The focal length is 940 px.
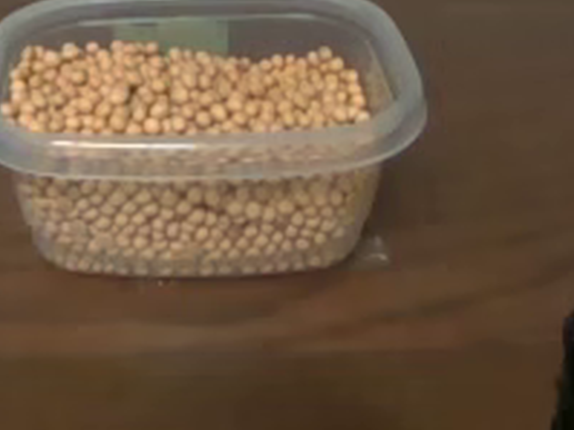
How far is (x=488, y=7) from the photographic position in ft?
1.766

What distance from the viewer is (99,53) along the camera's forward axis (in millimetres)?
365

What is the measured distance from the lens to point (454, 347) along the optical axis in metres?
0.340

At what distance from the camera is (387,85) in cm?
34.4

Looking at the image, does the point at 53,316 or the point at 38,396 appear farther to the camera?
the point at 53,316

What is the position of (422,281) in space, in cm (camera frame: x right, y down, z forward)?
(4.6, 2.3, 36.5)

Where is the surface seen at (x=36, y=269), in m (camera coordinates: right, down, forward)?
(-0.097, 0.022, 0.356)

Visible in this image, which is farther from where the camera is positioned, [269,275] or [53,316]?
[269,275]

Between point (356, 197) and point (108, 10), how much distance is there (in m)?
0.128

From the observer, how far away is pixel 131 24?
37.8cm

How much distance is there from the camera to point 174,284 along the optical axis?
0.356 meters

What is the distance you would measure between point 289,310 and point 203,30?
0.119 meters

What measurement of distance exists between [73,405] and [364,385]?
0.094 metres

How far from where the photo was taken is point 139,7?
1.247 ft

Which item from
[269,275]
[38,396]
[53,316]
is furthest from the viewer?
[269,275]

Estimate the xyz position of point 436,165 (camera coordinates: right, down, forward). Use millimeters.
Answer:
(61, -22, 422)

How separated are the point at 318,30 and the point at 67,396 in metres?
0.178

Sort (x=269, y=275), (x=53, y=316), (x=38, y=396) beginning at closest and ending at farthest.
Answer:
(x=38, y=396), (x=53, y=316), (x=269, y=275)

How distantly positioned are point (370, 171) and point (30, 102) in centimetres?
12.3

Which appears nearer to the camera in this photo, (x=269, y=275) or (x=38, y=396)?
(x=38, y=396)

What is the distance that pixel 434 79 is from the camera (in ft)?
1.570

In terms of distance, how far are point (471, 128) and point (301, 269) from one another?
126mm

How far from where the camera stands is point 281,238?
0.343 meters
